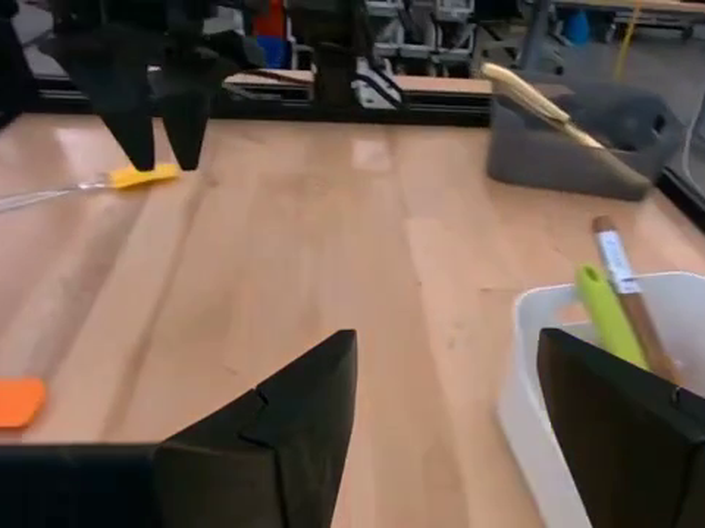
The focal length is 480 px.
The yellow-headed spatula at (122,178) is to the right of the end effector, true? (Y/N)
N.
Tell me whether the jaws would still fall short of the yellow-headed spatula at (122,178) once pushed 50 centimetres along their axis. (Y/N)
N.
